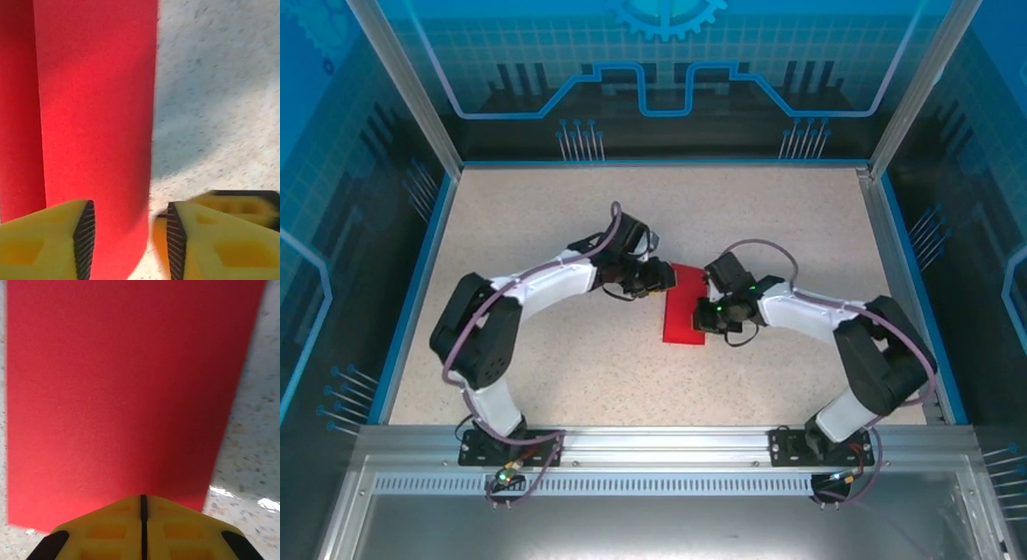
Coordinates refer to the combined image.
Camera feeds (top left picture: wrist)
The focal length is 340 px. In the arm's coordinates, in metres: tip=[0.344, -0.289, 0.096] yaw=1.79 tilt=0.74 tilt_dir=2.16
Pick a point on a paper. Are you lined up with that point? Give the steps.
Paper: pixel (96, 59)
Where the gripper would land, going straight down: (14, 135)
Error right in the picture ≈ 0.043 m
Error up in the picture ≈ 0.033 m
Picture right, in the arm's axes = (cos(yaw), sin(yaw)) = (cos(1.79), sin(1.79)) = (-0.217, 0.976)
Picture up, in the arm's axes = (-sin(yaw), cos(yaw)) = (-0.976, -0.217)
Move = error right × picture right + error up × picture up = 0.043 × (-0.217, 0.976) + 0.033 × (-0.976, -0.217) = (-0.042, 0.035) m
Goal = tip + move = (0.344, -0.289) + (-0.042, 0.035) = (0.302, -0.254) m
Length of the move = √((-0.042)² + 0.035²) = 0.055 m
Lined up (within 0.02 m)? 0.055 ≥ 0.02, so no
